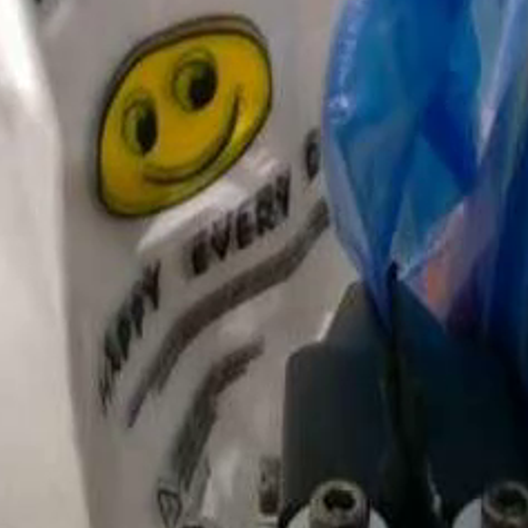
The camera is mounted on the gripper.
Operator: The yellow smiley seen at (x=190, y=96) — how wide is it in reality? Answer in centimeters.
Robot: Around 8.2cm, I'd say.
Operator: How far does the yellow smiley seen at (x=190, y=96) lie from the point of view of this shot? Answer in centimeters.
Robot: The camera is 36.6cm from the yellow smiley seen at (x=190, y=96).
